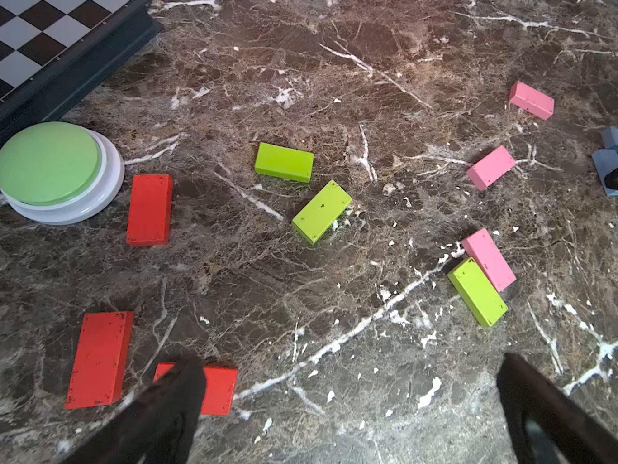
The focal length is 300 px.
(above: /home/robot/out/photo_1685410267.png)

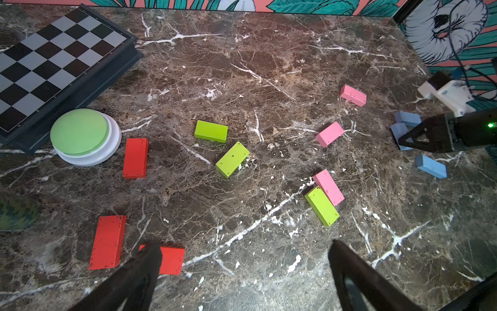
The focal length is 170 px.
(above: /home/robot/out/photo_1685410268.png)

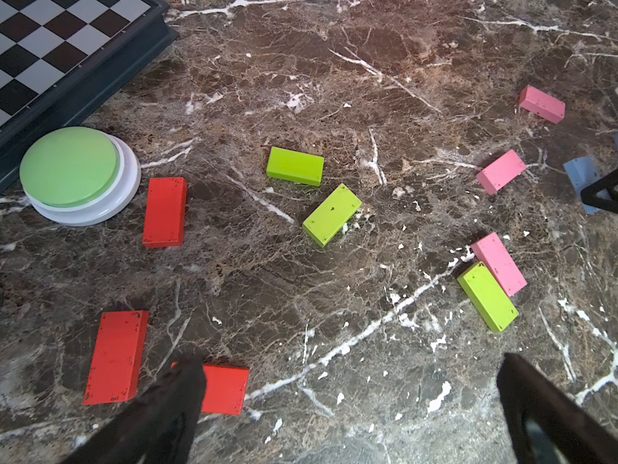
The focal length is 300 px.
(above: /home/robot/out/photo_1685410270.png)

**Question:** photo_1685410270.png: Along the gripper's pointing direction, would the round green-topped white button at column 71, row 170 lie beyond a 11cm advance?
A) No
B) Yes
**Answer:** B) Yes

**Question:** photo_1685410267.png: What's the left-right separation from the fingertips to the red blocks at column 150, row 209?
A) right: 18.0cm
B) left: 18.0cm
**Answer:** B) left: 18.0cm

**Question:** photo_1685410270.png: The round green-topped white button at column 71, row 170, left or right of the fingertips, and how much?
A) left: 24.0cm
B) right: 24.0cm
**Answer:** A) left: 24.0cm

